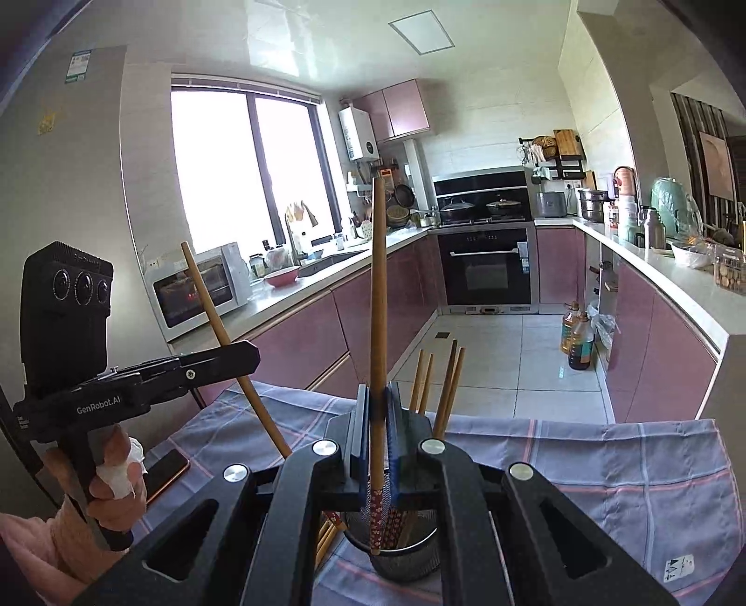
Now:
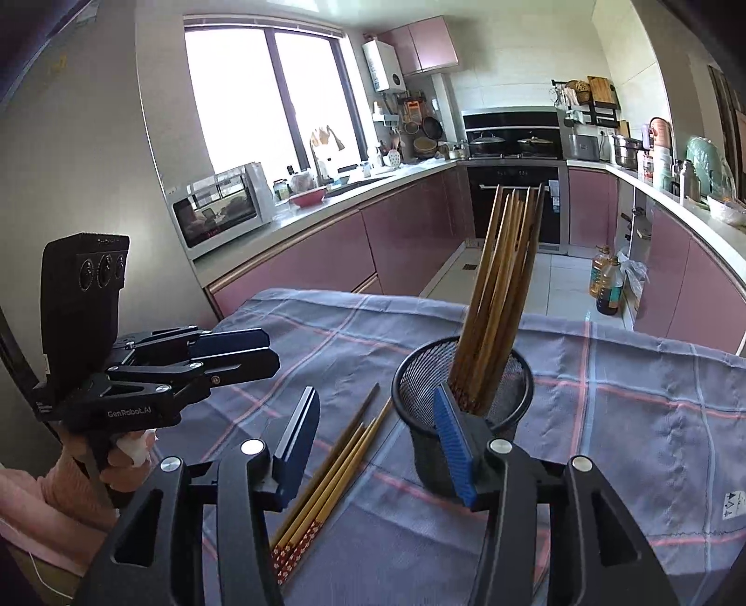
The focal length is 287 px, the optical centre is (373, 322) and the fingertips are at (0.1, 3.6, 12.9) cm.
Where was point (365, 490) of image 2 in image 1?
[329, 574]
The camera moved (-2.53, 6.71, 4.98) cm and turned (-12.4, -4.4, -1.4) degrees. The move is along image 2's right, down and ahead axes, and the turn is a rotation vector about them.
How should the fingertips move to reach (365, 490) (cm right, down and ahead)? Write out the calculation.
Match in image 1: (329, 574)
Lens distortion: too large to triangulate
Estimated depth ≈ 21.0 cm
Right of the camera ≈ -0.7 cm
Down from the camera ≈ 14.0 cm
From the fingertips = (right, down, depth) − fingertips = (-0.7, 14.0, 21.0) − (0.1, 3.6, 12.9) = (-0.8, 10.4, 8.1) cm
Between the fingers? no
